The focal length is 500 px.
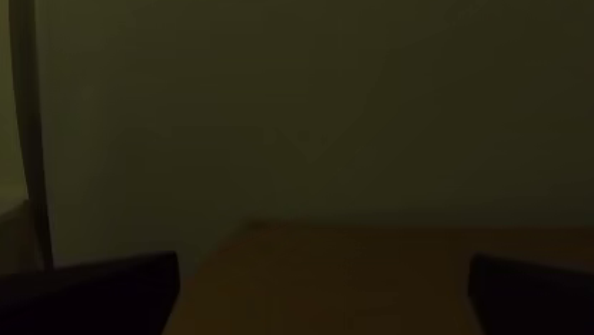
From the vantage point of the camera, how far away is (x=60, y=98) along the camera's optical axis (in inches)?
26.69

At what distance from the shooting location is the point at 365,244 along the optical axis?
534 mm

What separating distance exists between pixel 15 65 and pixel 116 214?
304mm

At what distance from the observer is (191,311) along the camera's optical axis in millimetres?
407

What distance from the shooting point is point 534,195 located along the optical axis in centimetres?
55.7

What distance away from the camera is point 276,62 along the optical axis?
590mm

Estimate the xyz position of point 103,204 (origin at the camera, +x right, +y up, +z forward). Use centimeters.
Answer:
(-29.0, -5.7, 70.4)

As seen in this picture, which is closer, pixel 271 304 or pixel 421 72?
pixel 271 304

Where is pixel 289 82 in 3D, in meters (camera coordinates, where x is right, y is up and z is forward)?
(-0.009, 0.103, 0.593)

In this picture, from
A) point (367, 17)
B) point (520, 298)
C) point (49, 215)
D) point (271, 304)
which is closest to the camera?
point (520, 298)

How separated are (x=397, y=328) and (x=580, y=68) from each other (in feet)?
1.241

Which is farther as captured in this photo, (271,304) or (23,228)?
(23,228)

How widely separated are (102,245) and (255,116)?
0.333m

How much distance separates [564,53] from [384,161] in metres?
0.254

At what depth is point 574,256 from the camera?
1.434 ft

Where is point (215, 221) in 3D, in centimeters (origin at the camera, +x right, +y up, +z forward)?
(-11.0, -7.3, 66.3)

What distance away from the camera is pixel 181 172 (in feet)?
2.156

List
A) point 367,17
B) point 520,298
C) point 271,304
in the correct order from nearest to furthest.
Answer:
1. point 520,298
2. point 271,304
3. point 367,17

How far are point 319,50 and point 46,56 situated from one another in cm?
41.8

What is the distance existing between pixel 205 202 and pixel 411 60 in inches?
12.79

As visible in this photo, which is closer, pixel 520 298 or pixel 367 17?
pixel 520 298

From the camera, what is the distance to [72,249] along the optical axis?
29.37 inches

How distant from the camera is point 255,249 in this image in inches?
21.06
